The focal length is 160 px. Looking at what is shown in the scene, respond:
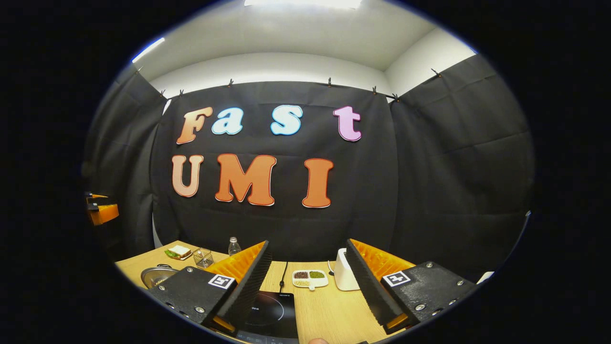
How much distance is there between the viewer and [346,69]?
138.4cm

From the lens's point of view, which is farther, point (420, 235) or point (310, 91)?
point (310, 91)

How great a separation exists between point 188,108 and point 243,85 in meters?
0.527

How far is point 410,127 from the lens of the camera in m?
0.945

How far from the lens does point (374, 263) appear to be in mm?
94

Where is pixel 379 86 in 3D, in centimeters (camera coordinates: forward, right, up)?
(140.5, 88.1, 122.0)

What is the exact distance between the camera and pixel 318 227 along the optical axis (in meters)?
0.927

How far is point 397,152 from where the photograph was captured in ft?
3.544

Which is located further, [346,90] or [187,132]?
[346,90]

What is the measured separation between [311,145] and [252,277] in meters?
0.940

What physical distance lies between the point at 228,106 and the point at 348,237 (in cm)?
135.9

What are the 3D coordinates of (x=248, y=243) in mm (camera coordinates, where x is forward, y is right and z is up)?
(877, -379, -509)

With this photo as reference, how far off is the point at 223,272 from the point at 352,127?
1125 mm

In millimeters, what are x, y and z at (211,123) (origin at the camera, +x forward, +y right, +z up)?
(889, -676, 424)

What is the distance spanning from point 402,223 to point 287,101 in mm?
1295

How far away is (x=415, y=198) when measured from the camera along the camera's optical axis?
85.1 cm

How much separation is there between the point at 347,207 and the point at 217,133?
104.2 cm

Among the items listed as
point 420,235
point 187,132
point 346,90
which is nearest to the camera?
point 420,235

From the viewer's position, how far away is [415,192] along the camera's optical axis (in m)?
0.859

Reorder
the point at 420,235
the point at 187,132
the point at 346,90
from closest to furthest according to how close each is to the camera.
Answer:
1. the point at 420,235
2. the point at 187,132
3. the point at 346,90

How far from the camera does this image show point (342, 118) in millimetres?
1013

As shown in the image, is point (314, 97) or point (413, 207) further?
point (314, 97)

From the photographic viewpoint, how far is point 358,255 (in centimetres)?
11.0
